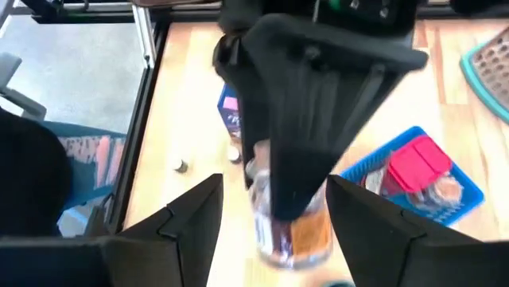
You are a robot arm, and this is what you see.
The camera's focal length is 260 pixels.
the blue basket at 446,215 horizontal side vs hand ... right
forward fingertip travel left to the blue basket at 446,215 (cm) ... 16
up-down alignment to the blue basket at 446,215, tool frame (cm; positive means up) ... -13
